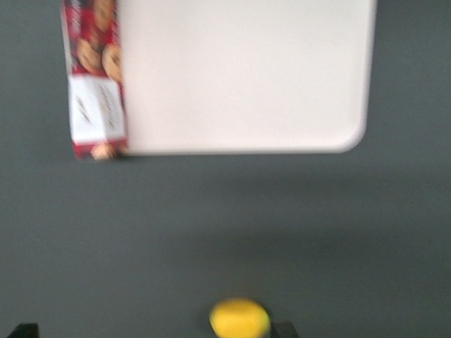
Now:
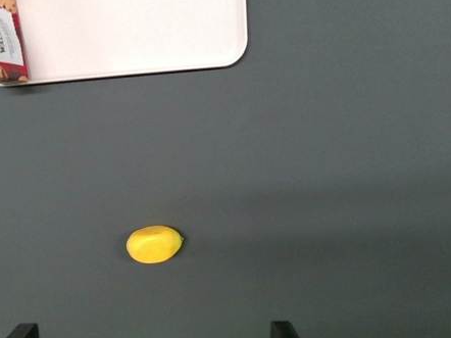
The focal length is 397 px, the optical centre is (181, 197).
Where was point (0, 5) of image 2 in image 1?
[109, 76]
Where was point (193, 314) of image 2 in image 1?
out of view
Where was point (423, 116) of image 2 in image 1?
out of view
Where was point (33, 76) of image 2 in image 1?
[132, 145]
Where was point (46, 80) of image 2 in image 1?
[146, 151]
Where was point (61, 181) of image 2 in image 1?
[149, 250]
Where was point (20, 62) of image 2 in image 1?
[123, 133]
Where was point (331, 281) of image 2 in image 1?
out of view
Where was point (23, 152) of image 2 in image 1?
[113, 219]
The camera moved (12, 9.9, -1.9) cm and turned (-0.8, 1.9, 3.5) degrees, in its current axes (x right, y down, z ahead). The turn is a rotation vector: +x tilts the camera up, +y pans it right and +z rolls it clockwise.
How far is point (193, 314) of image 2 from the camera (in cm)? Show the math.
Same point in image 1: out of view, so can't triangulate
Depth ≈ 66.3 cm
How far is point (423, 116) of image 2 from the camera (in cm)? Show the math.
Same point in image 1: out of view, so can't triangulate
Depth ≈ 55.1 cm
